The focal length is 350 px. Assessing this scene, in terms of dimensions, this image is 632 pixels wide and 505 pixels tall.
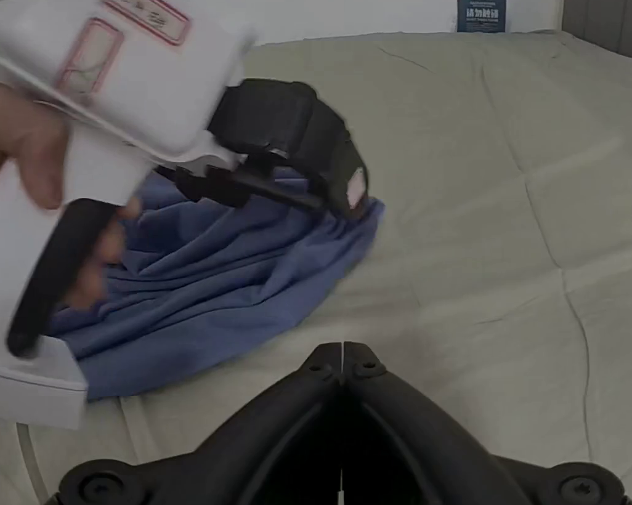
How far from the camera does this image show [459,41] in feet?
2.299

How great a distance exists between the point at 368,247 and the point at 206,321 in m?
0.143

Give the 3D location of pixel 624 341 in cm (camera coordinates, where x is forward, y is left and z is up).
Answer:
(19.2, -23.0, -7.9)

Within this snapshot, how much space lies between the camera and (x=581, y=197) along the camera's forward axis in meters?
0.293

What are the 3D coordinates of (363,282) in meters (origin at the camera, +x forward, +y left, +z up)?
(0.277, -0.037, -0.025)

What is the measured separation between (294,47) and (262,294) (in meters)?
0.785

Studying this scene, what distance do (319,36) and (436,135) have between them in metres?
0.770

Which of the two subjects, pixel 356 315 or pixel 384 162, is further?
pixel 384 162

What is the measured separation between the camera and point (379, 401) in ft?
0.263

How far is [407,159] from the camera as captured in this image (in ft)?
1.245

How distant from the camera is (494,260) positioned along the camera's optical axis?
268 mm

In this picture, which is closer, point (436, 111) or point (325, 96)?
point (436, 111)

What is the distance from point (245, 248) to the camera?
0.276 meters

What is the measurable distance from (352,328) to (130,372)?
0.560 feet

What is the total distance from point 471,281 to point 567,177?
7.59 inches

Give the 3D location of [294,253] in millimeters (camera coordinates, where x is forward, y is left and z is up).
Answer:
(265, 17, -1)

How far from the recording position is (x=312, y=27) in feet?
3.049

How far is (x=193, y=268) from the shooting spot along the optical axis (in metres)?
0.278

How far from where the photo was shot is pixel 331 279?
0.880 ft

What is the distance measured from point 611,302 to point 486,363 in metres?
0.125

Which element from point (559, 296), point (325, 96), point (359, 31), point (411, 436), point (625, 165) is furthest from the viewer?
point (359, 31)

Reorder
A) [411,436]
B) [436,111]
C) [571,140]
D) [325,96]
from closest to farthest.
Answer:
1. [411,436]
2. [571,140]
3. [436,111]
4. [325,96]

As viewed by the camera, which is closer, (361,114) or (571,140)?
(571,140)
